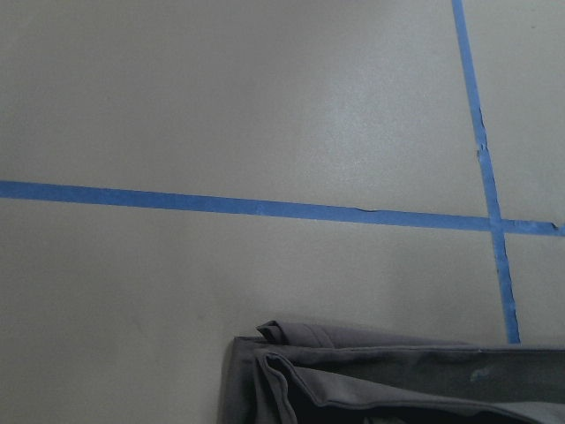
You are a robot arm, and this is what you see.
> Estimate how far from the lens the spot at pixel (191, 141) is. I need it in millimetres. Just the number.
263
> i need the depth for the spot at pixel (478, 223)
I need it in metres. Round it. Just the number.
0.28
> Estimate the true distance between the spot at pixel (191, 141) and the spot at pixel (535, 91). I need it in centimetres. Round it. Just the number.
28
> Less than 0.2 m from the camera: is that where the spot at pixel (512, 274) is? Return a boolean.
False
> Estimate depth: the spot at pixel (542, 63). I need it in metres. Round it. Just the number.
0.35
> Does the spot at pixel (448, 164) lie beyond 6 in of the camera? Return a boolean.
True
